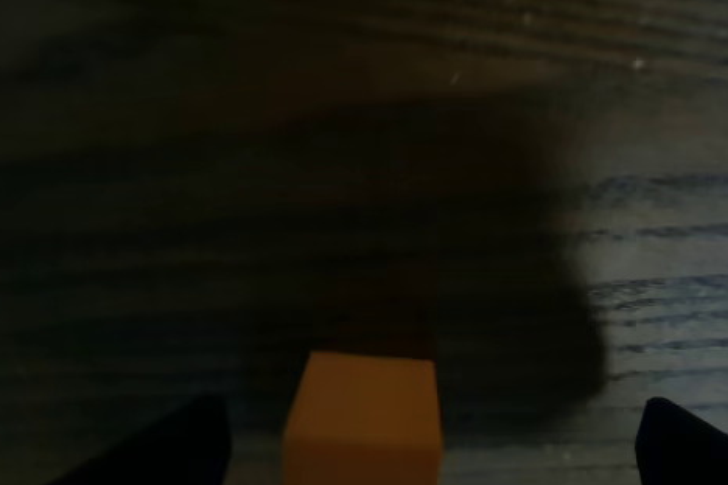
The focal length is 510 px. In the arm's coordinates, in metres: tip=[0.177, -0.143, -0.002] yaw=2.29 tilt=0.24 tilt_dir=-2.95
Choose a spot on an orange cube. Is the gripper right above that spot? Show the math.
Orange cube: at (361, 436)
Going straight down, the gripper lands at: (427, 428)
Gap right in the image ~ -0.011 m
Gap up in the image ~ 0.011 m
Image right, in the arm's axes = (cos(yaw), sin(yaw)) = (cos(2.29), sin(2.29)) = (-0.659, 0.752)
Image up, in the arm's axes = (-sin(yaw), cos(yaw)) = (-0.752, -0.659)
Move = gap right * image right + gap up * image up = -0.011 * (-0.659, 0.752) + 0.011 * (-0.752, -0.659) = (-0.001, -0.016) m
New position = tip + move = (0.177, -0.143) + (-0.001, -0.016) = (0.176, -0.159) m
Length of the move = sqrt((-0.001)**2 + (-0.016)**2) = 0.016 m
Lined up (within 0.02 m)? 0.016 < 0.02, so yes
